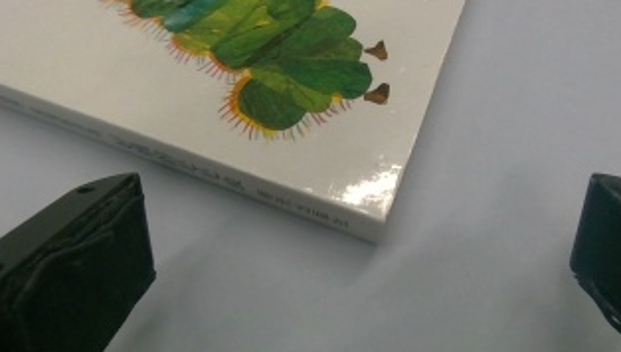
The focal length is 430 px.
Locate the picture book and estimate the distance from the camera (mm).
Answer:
(242, 66), 116 mm

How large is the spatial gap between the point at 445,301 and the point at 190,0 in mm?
109

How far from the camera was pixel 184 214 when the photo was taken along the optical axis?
0.383 ft

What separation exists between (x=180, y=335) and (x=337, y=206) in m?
0.049

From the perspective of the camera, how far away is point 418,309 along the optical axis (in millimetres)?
102

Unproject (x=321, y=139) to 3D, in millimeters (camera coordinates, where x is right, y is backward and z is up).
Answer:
(3, -105, 9)

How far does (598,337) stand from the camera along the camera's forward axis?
3.78 inches

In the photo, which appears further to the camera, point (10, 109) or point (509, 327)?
point (10, 109)

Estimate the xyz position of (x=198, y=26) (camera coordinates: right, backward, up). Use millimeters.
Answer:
(-31, -123, 42)

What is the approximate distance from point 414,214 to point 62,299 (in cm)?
8.1

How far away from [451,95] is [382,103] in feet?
0.102

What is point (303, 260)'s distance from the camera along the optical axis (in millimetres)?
109

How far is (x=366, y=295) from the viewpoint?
10.4 centimetres

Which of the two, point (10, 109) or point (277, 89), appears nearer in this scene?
point (277, 89)

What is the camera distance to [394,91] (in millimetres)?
109

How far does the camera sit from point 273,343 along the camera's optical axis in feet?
0.332

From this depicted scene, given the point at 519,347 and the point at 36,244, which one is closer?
the point at 36,244

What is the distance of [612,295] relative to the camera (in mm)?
73
